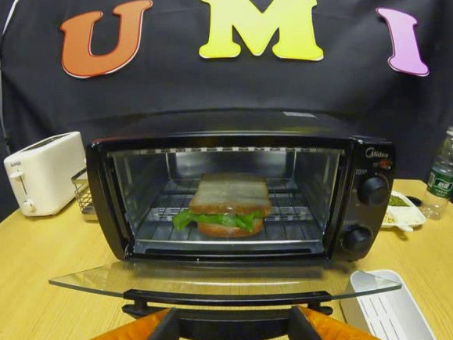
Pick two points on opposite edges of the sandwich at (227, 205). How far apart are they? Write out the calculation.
Actual size ≈ 9.5 cm
Opposite edges: (189, 205), (271, 205)
Size in the image = 271 - 189 = 82 px
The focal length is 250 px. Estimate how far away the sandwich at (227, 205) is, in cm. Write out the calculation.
Distance = focal length × actual size / size in the image = 250 × 9.5 / 82 = 29.0 cm
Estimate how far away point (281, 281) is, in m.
0.292
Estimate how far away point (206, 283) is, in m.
0.288
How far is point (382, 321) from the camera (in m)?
0.214
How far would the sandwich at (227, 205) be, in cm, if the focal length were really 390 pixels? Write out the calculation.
Distance = focal length × actual size / size in the image = 390 × 9.5 / 82 = 45.2 cm
